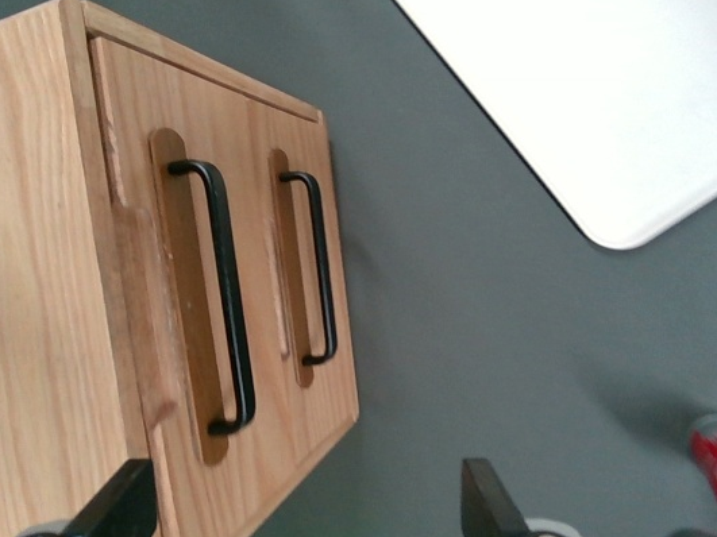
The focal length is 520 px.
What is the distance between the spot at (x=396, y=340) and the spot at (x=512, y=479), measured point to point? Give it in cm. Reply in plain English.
The estimated distance from the spot at (x=512, y=479) to the spot at (x=396, y=340) is 18.7 centimetres.

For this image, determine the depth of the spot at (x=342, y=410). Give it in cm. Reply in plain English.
The spot at (x=342, y=410) has a depth from the camera of 53.7 centimetres.

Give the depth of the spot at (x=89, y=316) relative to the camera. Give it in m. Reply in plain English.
From where the picture was taken, the spot at (x=89, y=316) is about 0.263 metres away.

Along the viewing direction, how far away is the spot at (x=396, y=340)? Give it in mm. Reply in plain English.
The range from the camera to the spot at (x=396, y=340) is 566 millimetres.

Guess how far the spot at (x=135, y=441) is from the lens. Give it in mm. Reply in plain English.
The camera is separated from the spot at (x=135, y=441) by 266 millimetres.

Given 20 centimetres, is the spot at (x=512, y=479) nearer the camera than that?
no

